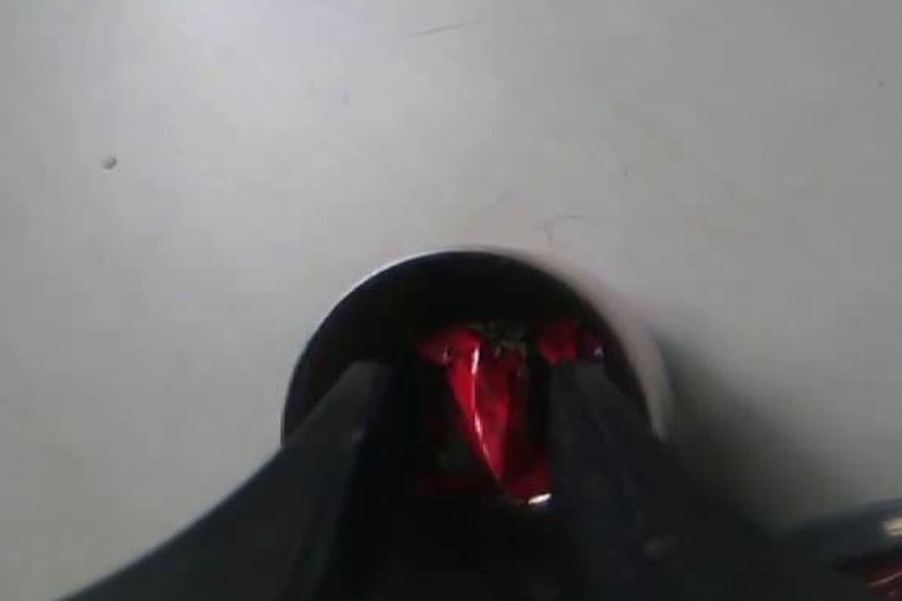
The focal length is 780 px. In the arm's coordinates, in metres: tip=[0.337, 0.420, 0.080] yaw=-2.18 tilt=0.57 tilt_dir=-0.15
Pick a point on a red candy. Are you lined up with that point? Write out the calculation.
Red candy: pixel (494, 402)
Where the gripper would land: (525, 395)
Offset right in the picture ≈ -0.006 m
Offset up in the picture ≈ -0.002 m
Picture right, in the arm's axes = (cos(yaw), sin(yaw)) = (cos(-2.18), sin(-2.18)) = (-0.572, -0.820)
Picture up, in the arm's axes = (-sin(yaw), cos(yaw)) = (0.820, -0.572)
Move = offset right · picture right + offset up · picture up = -0.006 · (-0.572, -0.820) + (-0.002) · (0.820, -0.572) = (0.002, 0.006) m
Target = tip + move = (0.337, 0.420) + (0.002, 0.006) = (0.339, 0.426) m
Length of the move = √(0.002² + 0.006²) = 0.006 m
Lined up (within 0.02 m)? 0.006 < 0.02, so yes
